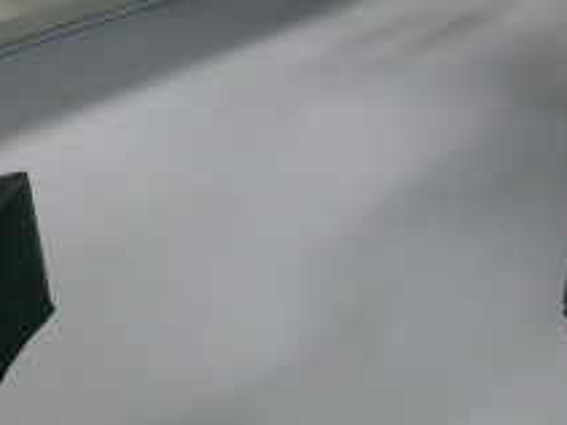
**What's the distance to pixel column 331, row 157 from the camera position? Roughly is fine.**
21 centimetres

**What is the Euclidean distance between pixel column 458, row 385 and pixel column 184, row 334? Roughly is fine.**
8 centimetres

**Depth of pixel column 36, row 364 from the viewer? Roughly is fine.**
15 centimetres

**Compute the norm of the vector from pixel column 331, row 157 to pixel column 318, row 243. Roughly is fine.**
4 centimetres

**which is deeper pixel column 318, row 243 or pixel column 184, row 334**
pixel column 318, row 243

